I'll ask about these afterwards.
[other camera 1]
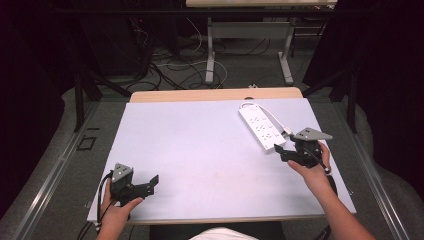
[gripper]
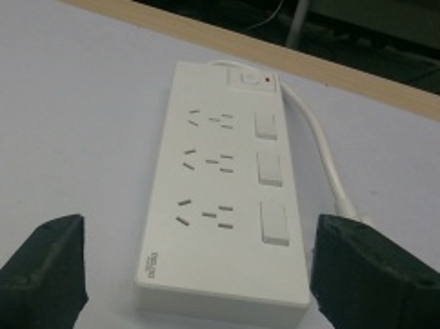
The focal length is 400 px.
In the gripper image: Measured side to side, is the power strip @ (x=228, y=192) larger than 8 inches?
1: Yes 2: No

2

